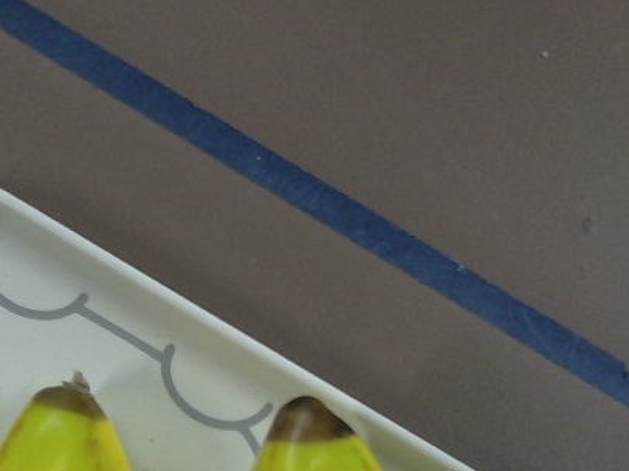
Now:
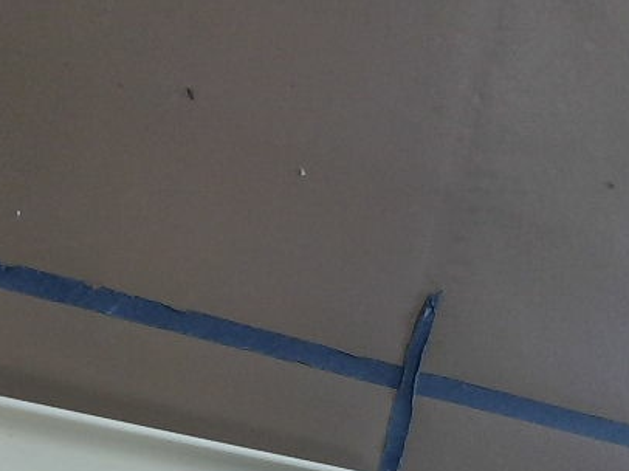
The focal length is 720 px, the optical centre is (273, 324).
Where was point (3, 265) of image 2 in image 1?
[628, 372]
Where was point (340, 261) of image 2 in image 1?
out of view
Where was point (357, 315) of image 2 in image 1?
out of view
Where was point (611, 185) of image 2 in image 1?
out of view
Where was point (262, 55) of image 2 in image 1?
out of view
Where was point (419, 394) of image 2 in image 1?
out of view
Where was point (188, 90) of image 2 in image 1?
out of view
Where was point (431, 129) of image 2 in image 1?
out of view
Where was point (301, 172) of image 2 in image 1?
out of view
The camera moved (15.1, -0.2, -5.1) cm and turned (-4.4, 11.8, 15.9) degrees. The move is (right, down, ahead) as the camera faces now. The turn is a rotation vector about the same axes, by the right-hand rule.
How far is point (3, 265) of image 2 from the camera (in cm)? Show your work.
Same point in image 1: (628, 372)
Lens distortion: small
With the camera's turn undone = (628, 372) rotated by (4.4, -11.8, -15.9) degrees = (453, 243)
Disparity in x = 453 − 3 = 450 px
Pixels from centre = 453 − 273 = 180 px
Depth = (focal length × move right − pixels from centre × move ahead) / disparity = (720 × 15.1 − 180 × (-5.1)) / 450 = (10872 − (-918)) / 450 = 11790 / 450 = 26.2 cm
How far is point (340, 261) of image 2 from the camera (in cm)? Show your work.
Same point in image 1: out of view, so can't triangulate
Depth by eye ≈ 29.7 cm
